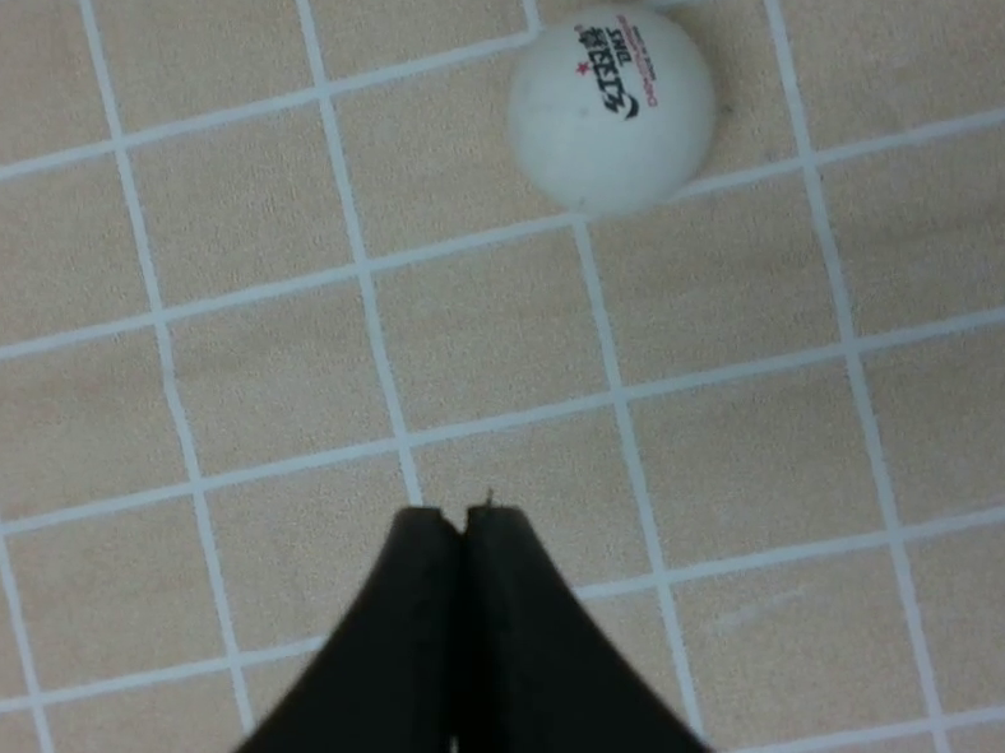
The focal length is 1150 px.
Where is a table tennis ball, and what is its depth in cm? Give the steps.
Pixel: (610, 82)
Edge pixels: (612, 5), (612, 214)
Span in the image = 214 - 5 = 209 px
Physical span ~ 3.8 cm
Distance = focal length * physical span / span in the image = 1150 * 3.8 / 209 = 20.9 cm
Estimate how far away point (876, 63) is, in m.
0.23
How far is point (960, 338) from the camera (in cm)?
23.4
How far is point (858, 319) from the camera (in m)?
0.24
